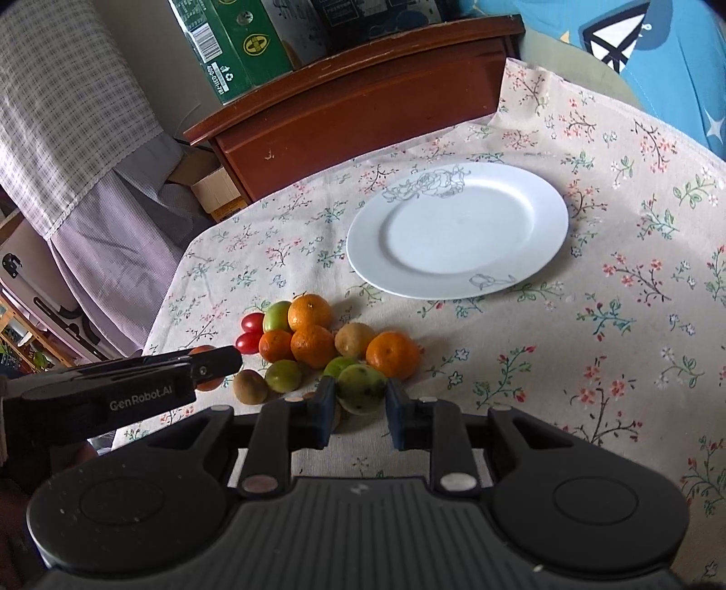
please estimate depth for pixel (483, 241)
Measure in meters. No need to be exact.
0.27m
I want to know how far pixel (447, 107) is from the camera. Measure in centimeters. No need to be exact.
40cm
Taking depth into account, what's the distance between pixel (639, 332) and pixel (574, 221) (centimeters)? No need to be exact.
12cm
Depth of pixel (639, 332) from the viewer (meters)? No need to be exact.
0.16m
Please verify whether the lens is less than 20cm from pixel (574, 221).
Nope
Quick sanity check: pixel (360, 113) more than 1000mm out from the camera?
Nope
